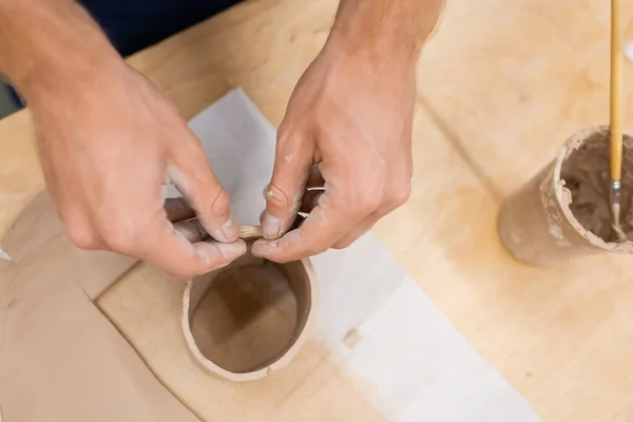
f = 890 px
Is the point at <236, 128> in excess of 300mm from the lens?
Yes
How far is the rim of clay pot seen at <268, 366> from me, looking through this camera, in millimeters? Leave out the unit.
579
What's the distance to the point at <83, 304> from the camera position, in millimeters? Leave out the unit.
644
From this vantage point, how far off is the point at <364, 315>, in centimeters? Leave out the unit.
66.6
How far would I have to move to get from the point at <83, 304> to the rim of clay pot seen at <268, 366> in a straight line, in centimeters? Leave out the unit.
15.5
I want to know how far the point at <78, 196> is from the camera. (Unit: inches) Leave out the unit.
20.8
